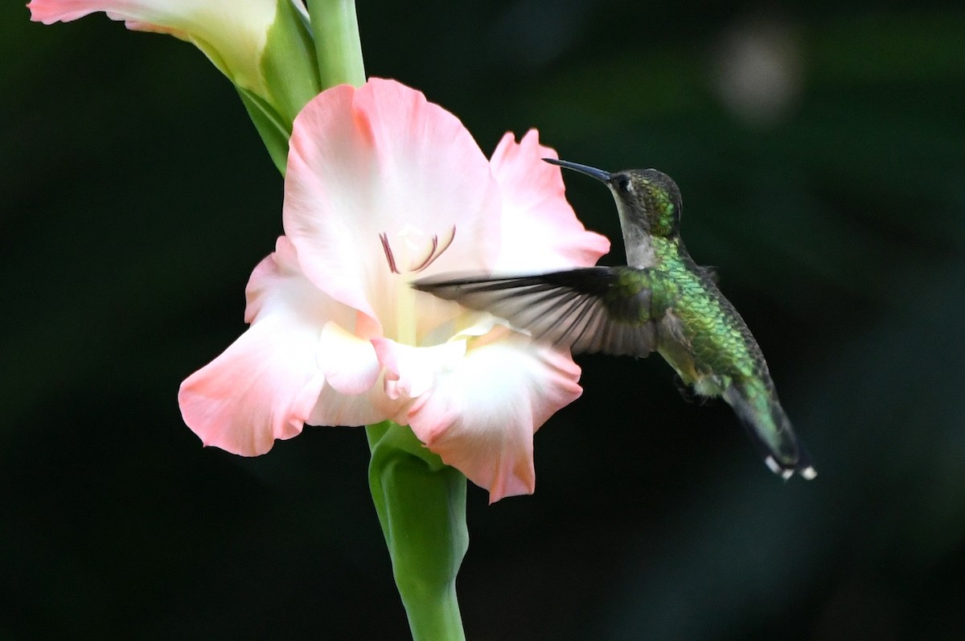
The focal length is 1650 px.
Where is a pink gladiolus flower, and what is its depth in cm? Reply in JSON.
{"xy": [367, 305], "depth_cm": 31.6}
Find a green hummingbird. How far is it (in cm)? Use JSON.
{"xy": [647, 312], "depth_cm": 36.2}
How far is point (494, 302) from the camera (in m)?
0.33
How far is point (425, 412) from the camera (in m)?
0.30
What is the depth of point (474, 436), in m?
0.30
